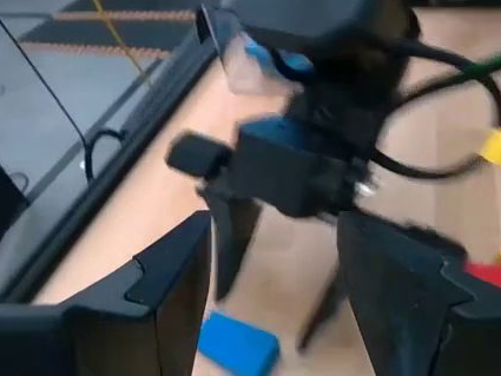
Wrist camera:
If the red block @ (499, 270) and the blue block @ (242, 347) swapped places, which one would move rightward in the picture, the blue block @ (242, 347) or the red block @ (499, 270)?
the blue block

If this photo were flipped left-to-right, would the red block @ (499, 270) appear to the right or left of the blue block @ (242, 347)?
left

